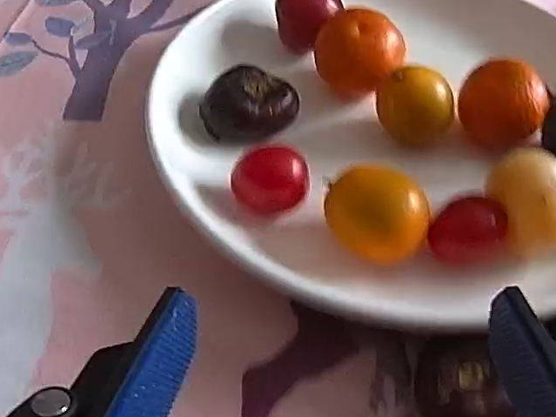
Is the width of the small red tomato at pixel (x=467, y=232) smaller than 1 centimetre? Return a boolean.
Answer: False
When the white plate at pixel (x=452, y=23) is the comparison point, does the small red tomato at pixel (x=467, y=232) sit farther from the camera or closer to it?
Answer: closer
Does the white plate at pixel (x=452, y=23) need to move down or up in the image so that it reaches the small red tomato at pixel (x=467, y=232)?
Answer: down
